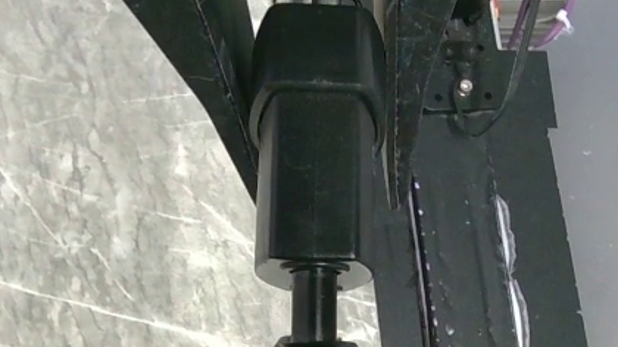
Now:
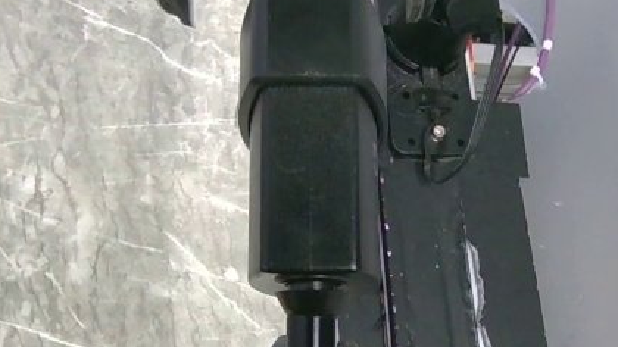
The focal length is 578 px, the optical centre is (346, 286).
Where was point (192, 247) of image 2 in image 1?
[228, 216]
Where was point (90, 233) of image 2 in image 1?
[129, 207]
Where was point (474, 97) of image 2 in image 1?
[500, 47]
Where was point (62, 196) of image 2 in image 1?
[99, 172]
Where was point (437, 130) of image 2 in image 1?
[464, 84]
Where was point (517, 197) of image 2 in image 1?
[545, 148]
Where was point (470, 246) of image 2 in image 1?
[500, 200]
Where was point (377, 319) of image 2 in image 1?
[410, 277]
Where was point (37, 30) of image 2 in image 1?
[59, 3]
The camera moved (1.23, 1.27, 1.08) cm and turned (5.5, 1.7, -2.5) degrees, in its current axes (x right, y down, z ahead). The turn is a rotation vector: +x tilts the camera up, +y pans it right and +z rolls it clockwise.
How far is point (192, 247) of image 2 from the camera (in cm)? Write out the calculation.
Match in image 1: (228, 216)
Lens distortion: small
With the camera's turn undone = (228, 216) rotated by (-5.5, -1.7, 2.5) degrees = (213, 266)
Shift in x = 213 - 192 = 21 px
Pixels from centre = 213 - 346 = -133 px
Depth = (focal length · move right - pixels from centre · move ahead) / shift = (578 · 1.23 - (-133) · 1.08) / 21 = (710.94 - (-143.64)) / 21 = 854.58 / 21 = 40.7 cm
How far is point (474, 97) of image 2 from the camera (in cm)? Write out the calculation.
Match in image 1: (500, 47)
Lens distortion: small
With the camera's turn undone = (500, 47) rotated by (-5.5, -1.7, 2.5) degrees = (486, 117)
Shift in y = 117 - 97 = 20 px
Pixels from centre = 117 - 286 = -169 px
Depth = (focal length · move down - pixels from centre · move ahead) / shift = (578 · 1.27 - (-169) · 1.08) / 20 = (734.06 - (-182.52)) / 20 = 916.58 / 20 = 45.8 cm
